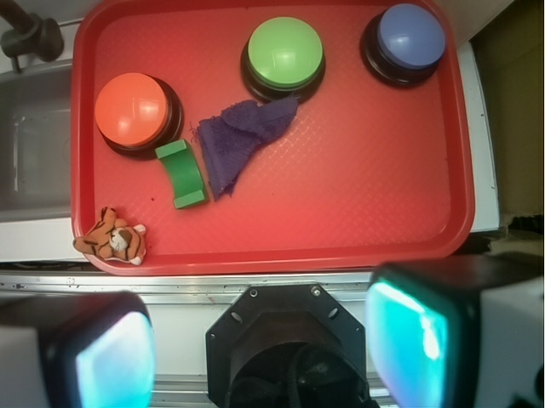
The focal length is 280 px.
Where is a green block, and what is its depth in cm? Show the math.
Pixel: (183, 172)
Edge pixels: (171, 142), (193, 205)
Size in the image = √((193 - 171)² + (205 - 142)²) = 67 px
True size ≈ 6.1 cm
Distance from the camera = focal length · true size / size in the image = 280 · 6.1 / 67 = 25.5 cm
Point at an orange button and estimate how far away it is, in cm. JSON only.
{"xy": [134, 111], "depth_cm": 25.1}
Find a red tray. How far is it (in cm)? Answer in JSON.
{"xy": [358, 205], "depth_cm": 28.7}
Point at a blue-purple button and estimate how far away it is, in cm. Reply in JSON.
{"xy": [409, 38], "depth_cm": 26.6}
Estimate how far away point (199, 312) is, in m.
0.278
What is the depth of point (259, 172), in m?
0.286
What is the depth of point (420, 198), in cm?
28.9
